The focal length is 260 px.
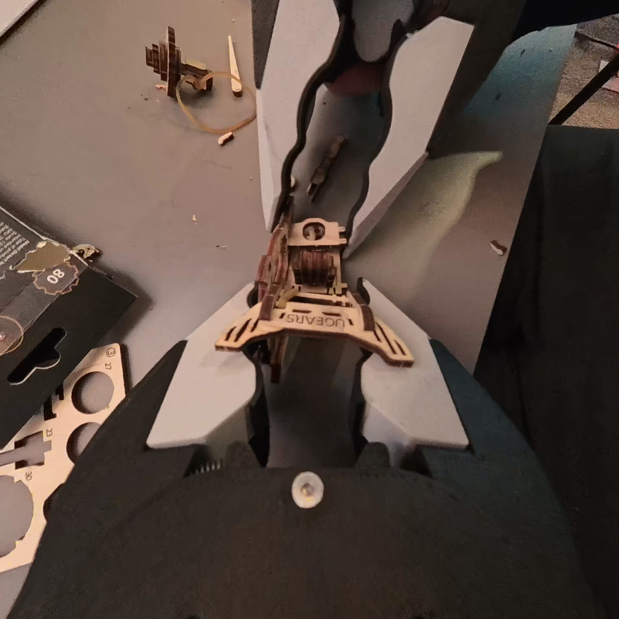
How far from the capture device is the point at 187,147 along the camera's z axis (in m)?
0.175

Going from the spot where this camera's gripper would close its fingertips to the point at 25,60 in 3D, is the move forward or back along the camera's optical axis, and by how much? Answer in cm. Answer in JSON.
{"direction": "forward", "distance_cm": 3.7}

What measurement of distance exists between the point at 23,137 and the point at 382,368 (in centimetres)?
26.9

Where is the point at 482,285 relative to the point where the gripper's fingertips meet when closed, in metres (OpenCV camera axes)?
(0.105, 0.001, 0.005)

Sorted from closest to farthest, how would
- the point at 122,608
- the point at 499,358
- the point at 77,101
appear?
the point at 122,608
the point at 499,358
the point at 77,101

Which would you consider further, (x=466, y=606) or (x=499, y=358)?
(x=499, y=358)

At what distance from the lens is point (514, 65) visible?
0.197m

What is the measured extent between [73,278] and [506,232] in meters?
0.245

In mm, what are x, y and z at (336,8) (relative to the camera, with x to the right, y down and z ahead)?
(11, -118, 101)

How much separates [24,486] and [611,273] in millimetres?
343

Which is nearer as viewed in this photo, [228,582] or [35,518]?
[228,582]

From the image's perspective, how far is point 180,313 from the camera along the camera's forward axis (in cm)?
15.0

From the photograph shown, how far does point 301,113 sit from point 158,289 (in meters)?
0.120

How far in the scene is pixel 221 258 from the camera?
15.8 cm

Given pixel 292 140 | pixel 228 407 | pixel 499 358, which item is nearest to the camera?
pixel 228 407

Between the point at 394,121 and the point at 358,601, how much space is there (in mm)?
147

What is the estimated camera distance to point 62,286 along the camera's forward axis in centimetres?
12.4

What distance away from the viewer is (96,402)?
0.137 m

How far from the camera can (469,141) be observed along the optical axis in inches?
7.13

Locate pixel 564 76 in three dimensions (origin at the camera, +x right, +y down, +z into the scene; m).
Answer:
(1.079, -0.985, 1.097)

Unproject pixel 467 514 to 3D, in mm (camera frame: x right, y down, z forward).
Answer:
(28, 36, 46)

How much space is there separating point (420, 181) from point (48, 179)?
242mm

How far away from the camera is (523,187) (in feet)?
0.568

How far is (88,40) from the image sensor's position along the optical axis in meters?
0.194

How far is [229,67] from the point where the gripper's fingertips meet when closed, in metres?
0.178

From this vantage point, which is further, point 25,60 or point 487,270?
point 25,60

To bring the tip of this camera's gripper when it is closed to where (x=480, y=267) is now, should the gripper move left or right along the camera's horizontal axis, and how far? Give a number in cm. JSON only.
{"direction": "right", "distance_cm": 10.5}
